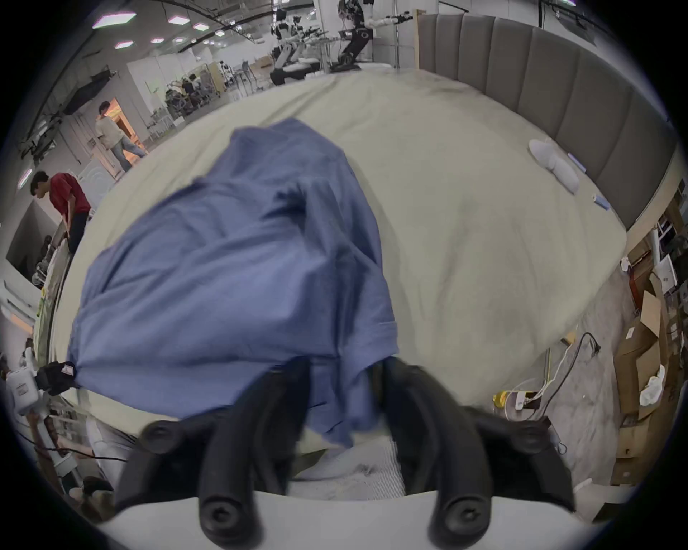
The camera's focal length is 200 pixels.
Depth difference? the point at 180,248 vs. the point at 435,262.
About 3.3 inches.

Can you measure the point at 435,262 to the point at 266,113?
About 21.6 inches.

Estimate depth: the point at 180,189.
About 12.5 inches.

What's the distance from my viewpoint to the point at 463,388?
About 4.5 inches.

